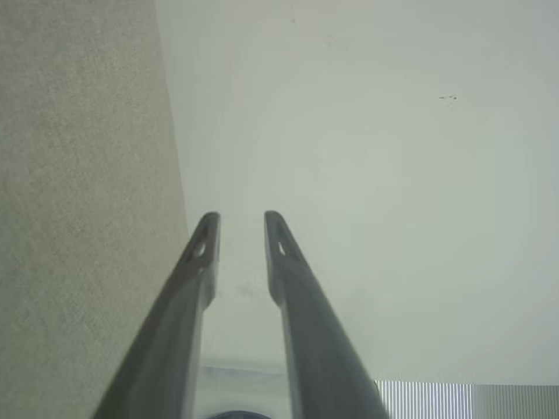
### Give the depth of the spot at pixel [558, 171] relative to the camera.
67.2 centimetres.

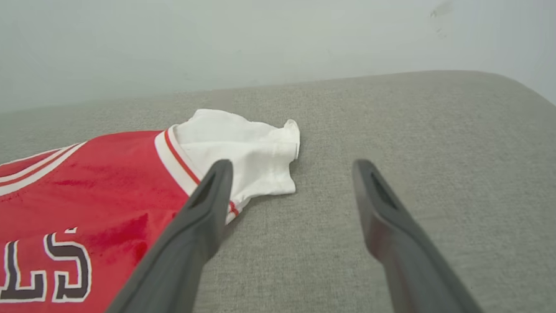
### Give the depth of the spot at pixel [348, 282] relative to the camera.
18.1 centimetres.

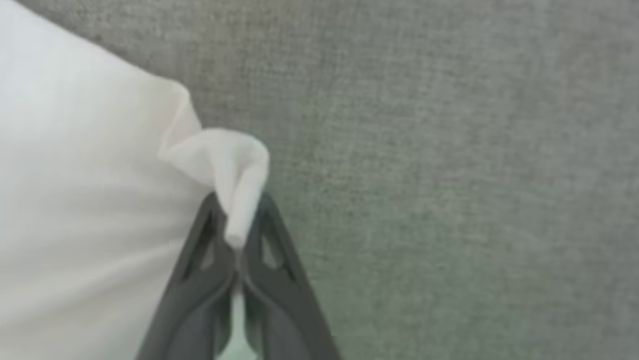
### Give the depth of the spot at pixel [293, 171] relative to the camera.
10.7 centimetres.

